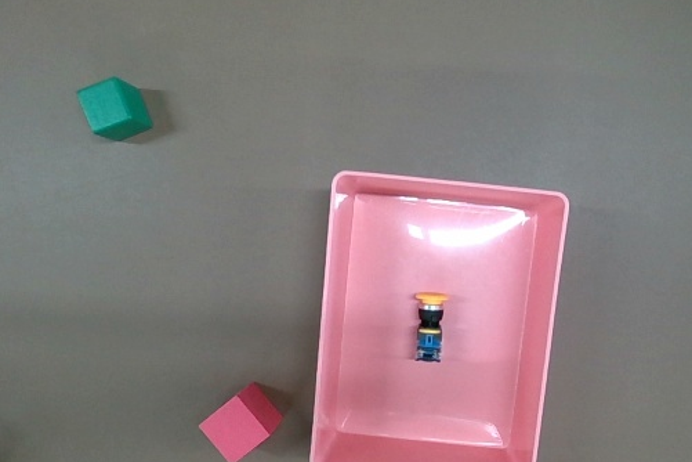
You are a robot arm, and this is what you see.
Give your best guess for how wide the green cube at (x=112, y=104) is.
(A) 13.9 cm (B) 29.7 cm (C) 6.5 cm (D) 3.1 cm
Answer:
C
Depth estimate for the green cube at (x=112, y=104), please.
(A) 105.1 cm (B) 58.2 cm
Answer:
B
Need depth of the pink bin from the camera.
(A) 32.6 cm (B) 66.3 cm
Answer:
B
